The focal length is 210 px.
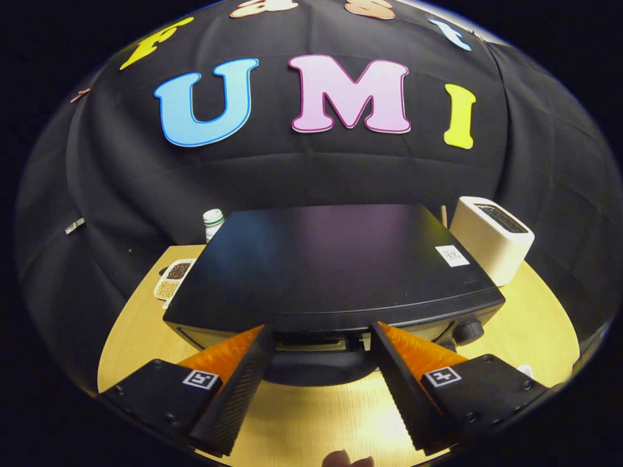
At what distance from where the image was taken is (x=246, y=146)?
0.547m

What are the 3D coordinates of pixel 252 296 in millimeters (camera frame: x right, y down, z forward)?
(-50, 59, 167)

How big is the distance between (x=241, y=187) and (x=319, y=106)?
0.360 meters

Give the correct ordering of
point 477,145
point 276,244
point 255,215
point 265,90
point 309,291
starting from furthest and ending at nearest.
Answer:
point 477,145 → point 265,90 → point 255,215 → point 276,244 → point 309,291

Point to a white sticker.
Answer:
(452, 255)

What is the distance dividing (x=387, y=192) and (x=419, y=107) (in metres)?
0.362

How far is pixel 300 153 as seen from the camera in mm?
576

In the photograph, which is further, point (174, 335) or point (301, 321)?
point (174, 335)

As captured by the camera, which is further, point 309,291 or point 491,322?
point 491,322

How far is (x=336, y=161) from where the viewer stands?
598 millimetres

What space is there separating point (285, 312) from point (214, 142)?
0.595 m

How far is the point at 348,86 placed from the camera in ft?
1.517

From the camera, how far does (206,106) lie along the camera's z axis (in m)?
0.455

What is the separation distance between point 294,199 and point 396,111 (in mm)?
460

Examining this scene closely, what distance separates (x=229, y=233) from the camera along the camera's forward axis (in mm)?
257

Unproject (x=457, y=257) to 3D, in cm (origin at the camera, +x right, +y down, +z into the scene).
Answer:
(15.4, 2.8, 18.6)

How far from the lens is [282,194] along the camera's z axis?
644 mm

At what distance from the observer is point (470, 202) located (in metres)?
0.408

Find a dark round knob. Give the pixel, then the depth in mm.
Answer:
(467, 332), 134 mm
